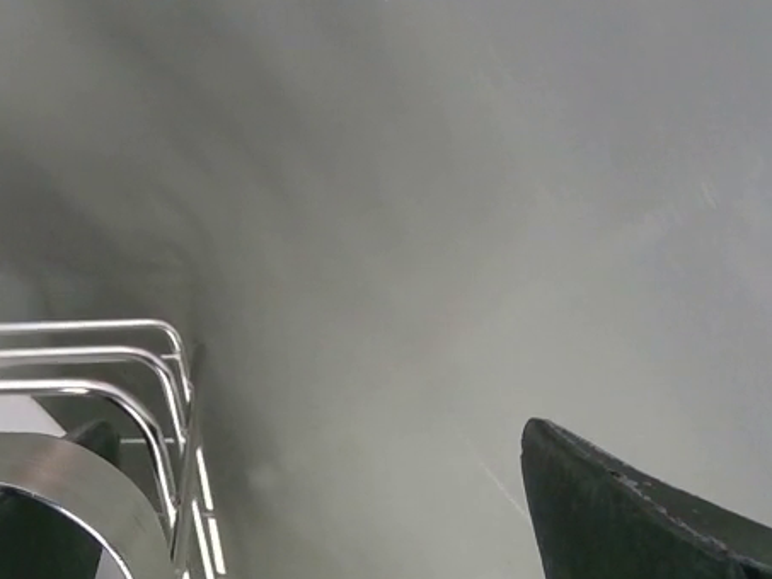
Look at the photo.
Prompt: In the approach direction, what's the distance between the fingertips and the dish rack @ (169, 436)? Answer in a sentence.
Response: To be level with the dish rack @ (169, 436), the gripper must still advance 45 millimeters.

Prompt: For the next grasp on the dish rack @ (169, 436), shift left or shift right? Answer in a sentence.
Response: The lateral correction needed for the dish rack @ (169, 436) is to the left.

